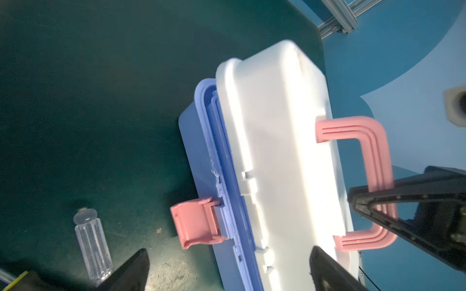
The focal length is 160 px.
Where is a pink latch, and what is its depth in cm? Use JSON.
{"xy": [194, 227], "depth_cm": 17.5}
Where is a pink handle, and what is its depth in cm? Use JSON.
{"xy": [373, 141], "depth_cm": 15.0}
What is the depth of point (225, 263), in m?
0.199
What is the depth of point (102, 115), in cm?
16.2
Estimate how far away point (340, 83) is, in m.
0.567
